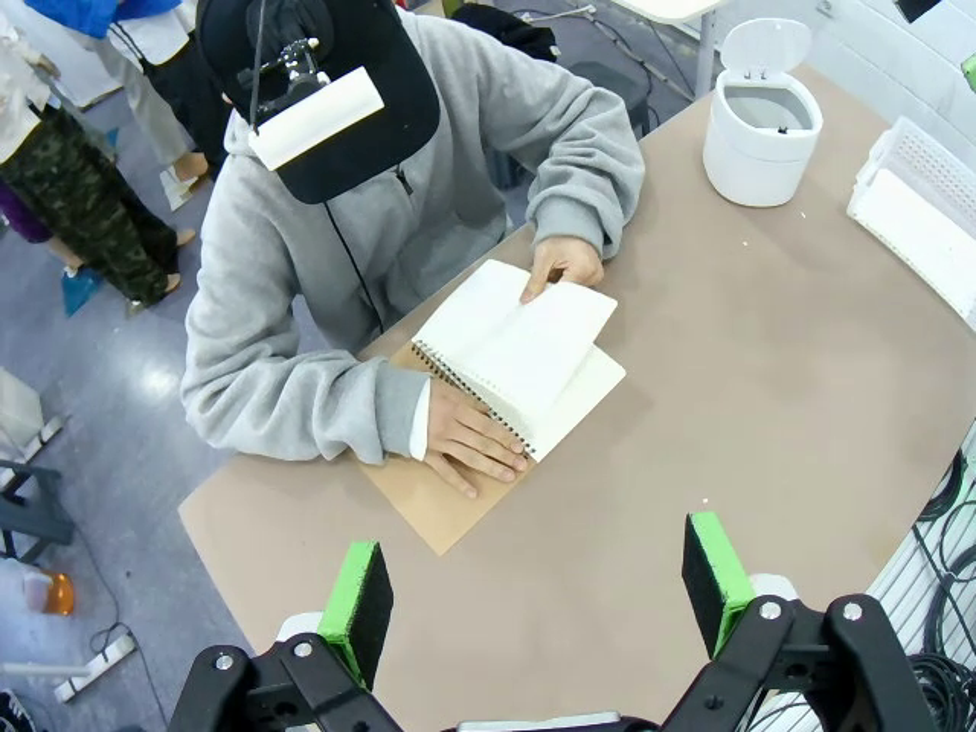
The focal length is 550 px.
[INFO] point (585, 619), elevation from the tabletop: 0 centimeters.
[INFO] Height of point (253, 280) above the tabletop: 11 centimeters.
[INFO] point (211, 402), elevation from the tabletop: 6 centimeters.
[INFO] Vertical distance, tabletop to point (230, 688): 48 centimeters.
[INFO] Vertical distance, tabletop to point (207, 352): 9 centimeters.
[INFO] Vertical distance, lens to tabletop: 56 centimeters.
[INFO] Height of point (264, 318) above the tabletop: 8 centimeters.
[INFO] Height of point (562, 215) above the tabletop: 6 centimeters.
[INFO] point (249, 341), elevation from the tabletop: 7 centimeters.
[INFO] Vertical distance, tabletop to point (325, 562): 0 centimeters.
